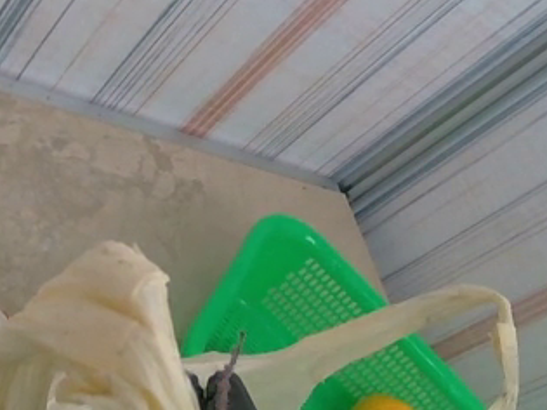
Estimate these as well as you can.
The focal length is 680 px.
How far back from the lens is the surface at (14,6)? Answer: 22.3 inches
Depth estimate for the surface at (370,94), please. Answer: 33.3 inches
Where along the depth axis is the surface at (157,138), counting from the camera? Answer: 29.3 inches
